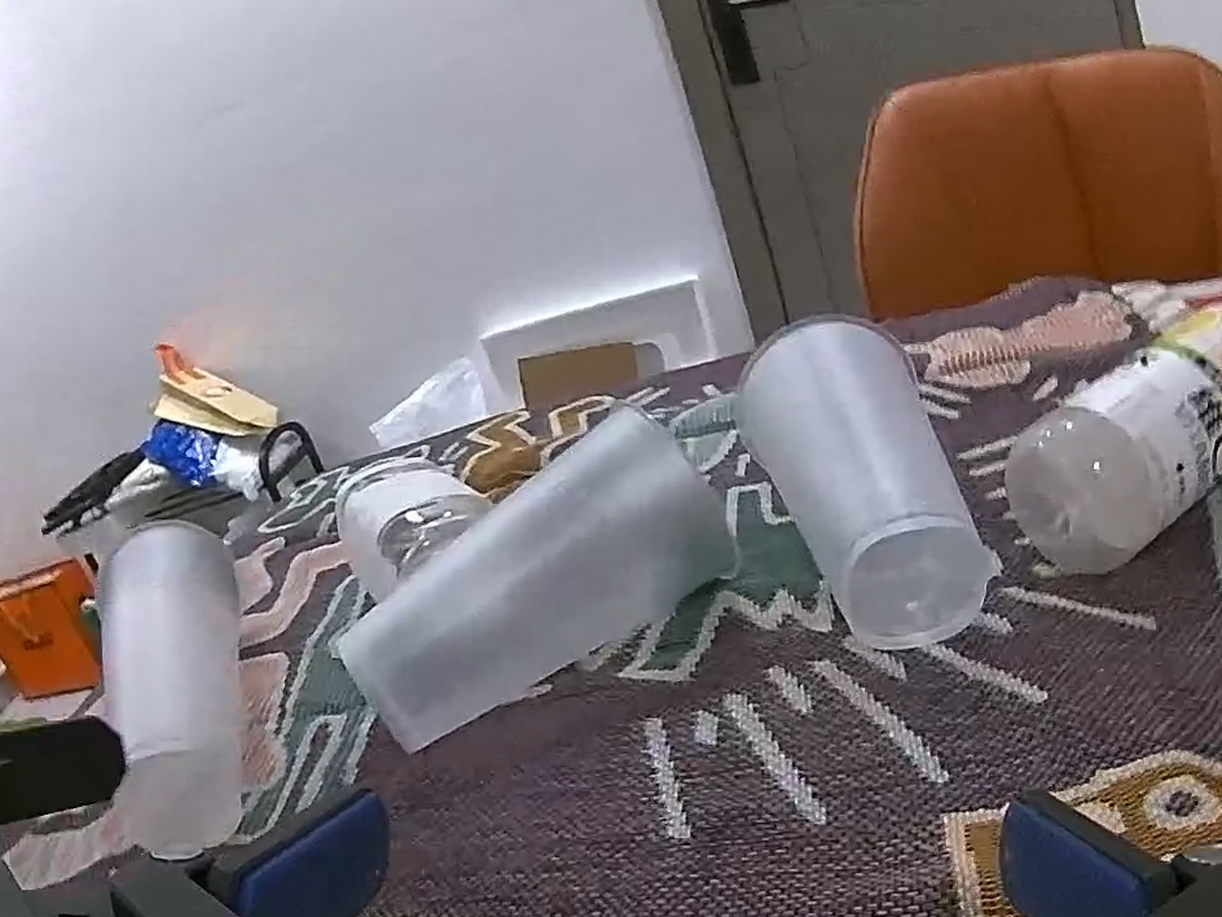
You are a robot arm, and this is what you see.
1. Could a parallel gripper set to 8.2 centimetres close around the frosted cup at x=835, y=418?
yes
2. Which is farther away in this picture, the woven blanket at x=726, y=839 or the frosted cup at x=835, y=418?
the frosted cup
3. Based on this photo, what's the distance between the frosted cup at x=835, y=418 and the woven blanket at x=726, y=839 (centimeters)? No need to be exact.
17 centimetres
